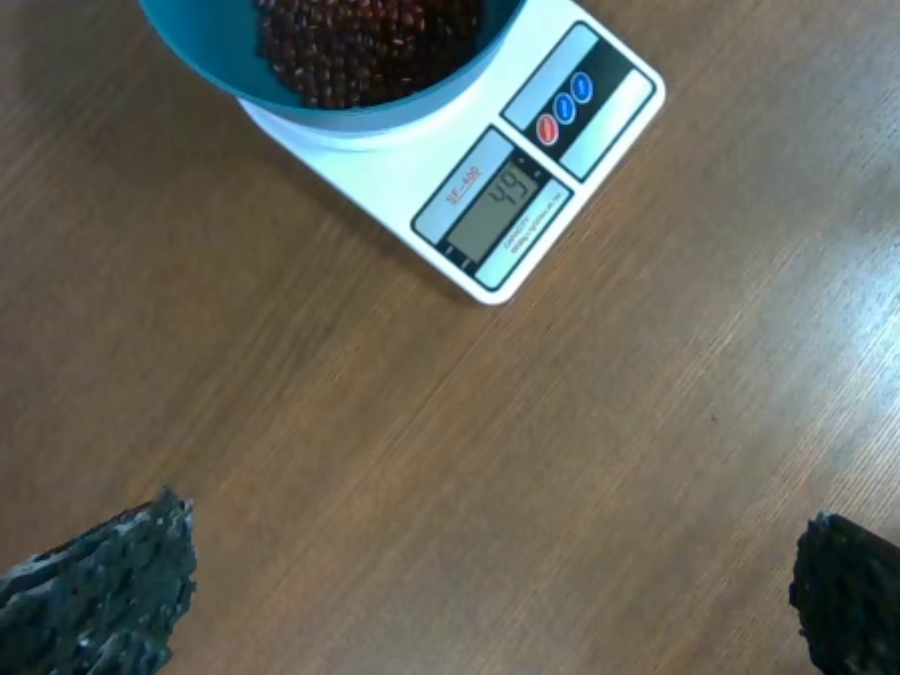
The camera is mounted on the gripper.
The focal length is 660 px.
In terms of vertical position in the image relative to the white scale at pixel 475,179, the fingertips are further down.
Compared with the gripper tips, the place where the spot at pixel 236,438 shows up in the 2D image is higher.
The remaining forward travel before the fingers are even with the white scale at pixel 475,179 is 0.26 m.
